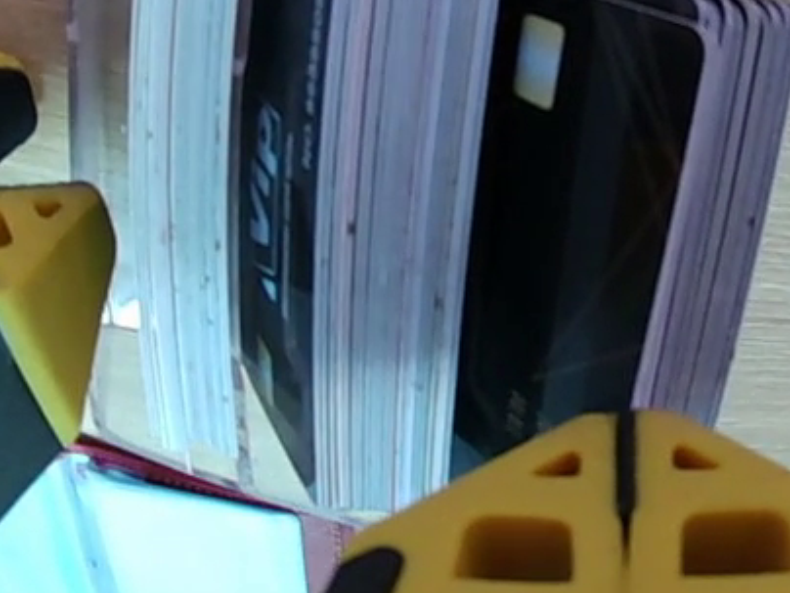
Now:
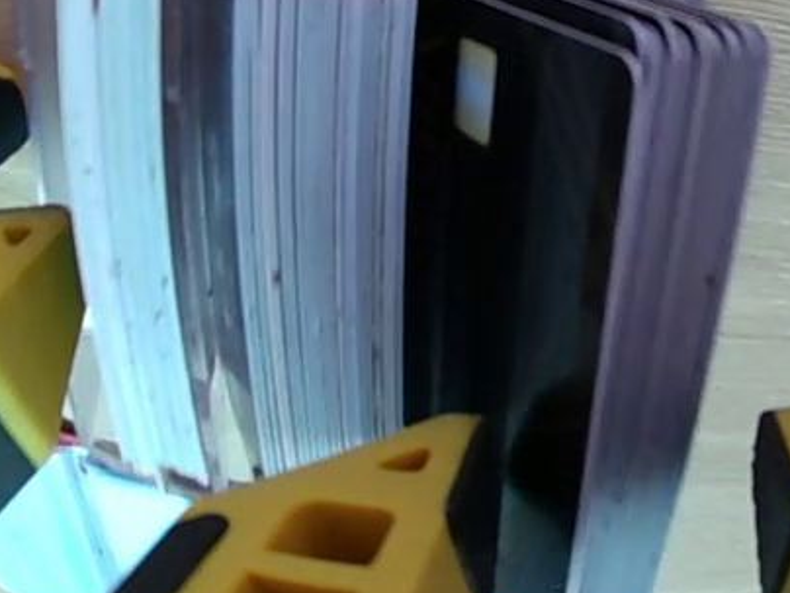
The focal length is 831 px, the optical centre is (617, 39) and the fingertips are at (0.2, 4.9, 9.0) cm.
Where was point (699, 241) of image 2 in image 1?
[744, 187]
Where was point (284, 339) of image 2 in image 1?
[352, 289]
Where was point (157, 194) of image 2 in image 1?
[219, 158]
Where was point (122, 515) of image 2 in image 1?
[121, 524]
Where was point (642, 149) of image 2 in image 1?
[706, 103]
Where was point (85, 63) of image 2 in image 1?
[158, 29]
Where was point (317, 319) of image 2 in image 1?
[386, 269]
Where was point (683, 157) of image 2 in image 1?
[734, 112]
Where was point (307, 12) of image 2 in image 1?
out of view
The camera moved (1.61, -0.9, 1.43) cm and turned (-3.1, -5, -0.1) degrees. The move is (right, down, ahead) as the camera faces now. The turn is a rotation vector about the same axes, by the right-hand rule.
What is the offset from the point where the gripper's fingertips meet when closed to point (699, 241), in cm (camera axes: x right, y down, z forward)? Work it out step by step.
In image 1: (744, 187)
Lens distortion: small
Without the rotation = (744, 187) rotated by (3.1, 5, 0.1) degrees = (818, 143)
Parallax in x = 818 - 699 = 119 px
Pixels from centre = 818 - 617 = 201 px
Depth = (focal length * move right - pixels from centre * move ahead) / parallax = (831 * 1.61 - 201 * 1.43) / 119 = (1337.91 - 287.43) / 119 = 1050.48 / 119 = 8.8 cm
Right of the camera = (x - centre x) * depth / focal length = (699 - 617) * 8.8 / 831 = 0.9 cm
Down from the camera = (y - centre y) * depth / focal length = (241 - 39) * 8.8 / 831 = 2.1 cm
From the fingertips = (right, down, depth) - fingertips = (0.9, 2.1, 8.8) - (0.2, 4.9, 9.0) = (0.7, -2.8, -0.2) cm
Between the fingers? no
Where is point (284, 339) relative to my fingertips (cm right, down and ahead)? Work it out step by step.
In image 1: (352, 289)
Lens distortion: too large to triangulate
Estimated depth: about 8.9 cm
Right of the camera: about -4.0 cm
Down from the camera: about 3.6 cm
From the fingertips = (right, down, depth) - fingertips = (-4.0, 3.6, 8.9) - (0.2, 4.9, 9.0) = (-4.2, -1.3, -0.1) cm
Between the fingers? maybe
